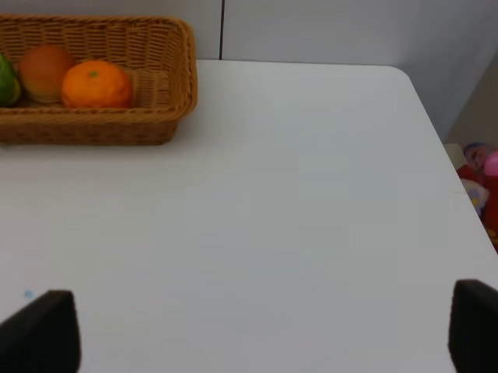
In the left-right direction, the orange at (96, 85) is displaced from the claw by 16.4 centimeters to the left.
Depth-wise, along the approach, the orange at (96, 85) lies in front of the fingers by 40.6 centimeters.
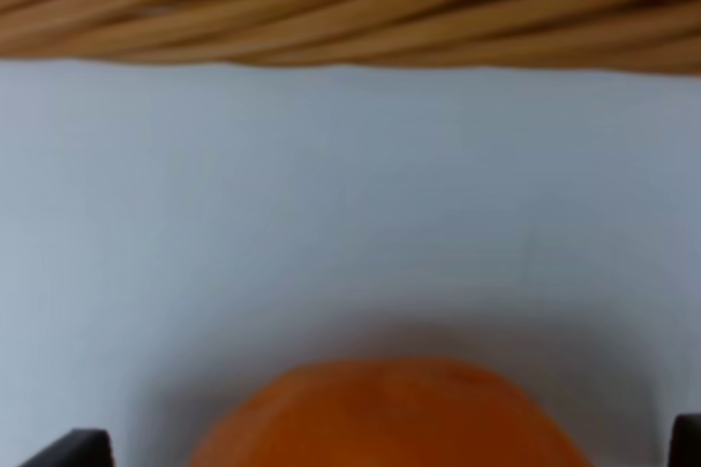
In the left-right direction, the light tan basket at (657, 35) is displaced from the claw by 4.8 centimeters to the right.
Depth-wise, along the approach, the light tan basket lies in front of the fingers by 3.5 centimeters.
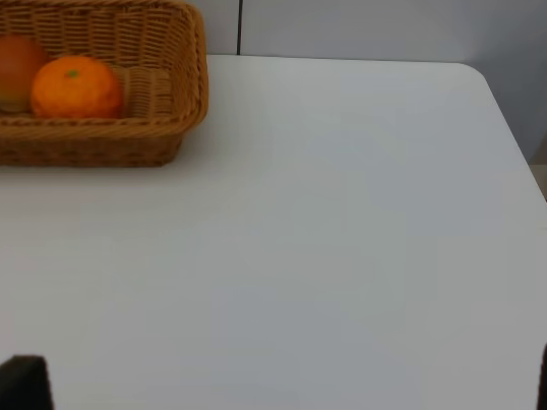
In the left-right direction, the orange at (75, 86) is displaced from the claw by 16.4 centimeters to the left.
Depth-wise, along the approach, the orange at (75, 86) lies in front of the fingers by 40.6 centimeters.
